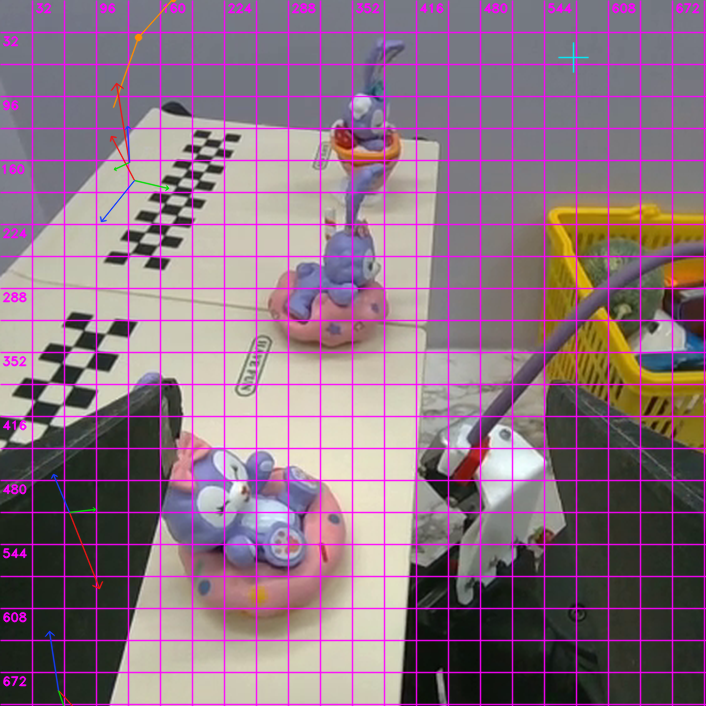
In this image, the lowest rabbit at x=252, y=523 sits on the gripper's left.
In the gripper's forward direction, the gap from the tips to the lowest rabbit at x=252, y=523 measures 13 mm.
